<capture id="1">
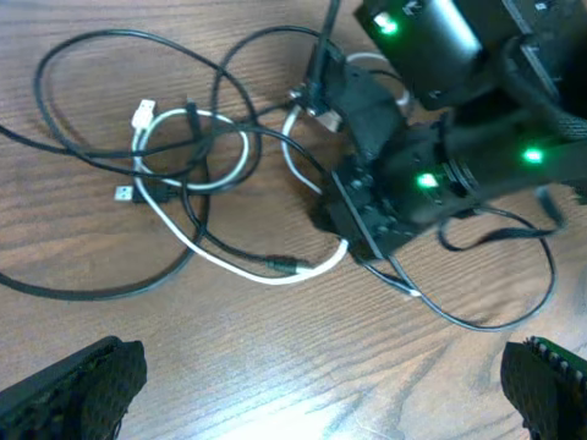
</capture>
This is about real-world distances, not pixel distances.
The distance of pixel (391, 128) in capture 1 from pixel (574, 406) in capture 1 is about 0.21 m.
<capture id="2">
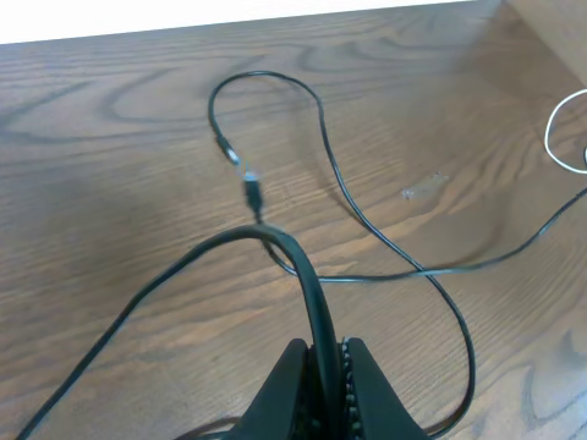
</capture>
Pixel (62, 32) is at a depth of 0.43 m.
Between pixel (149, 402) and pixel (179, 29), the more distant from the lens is pixel (179, 29).
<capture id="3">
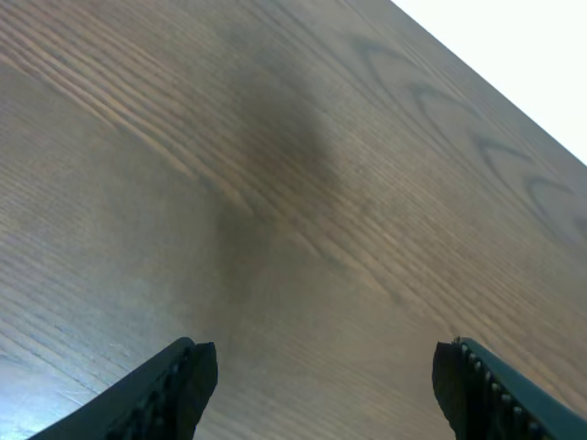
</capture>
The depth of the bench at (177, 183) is 0.35 m.
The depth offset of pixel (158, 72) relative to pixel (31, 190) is 0.06 m.
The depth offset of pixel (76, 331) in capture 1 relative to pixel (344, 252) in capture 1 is -0.05 m.
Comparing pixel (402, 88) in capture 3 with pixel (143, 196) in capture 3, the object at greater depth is pixel (402, 88) in capture 3.
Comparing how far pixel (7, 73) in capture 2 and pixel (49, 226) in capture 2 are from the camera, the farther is pixel (7, 73) in capture 2.
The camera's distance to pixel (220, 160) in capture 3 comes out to 0.37 m.
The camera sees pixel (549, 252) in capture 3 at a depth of 0.49 m.
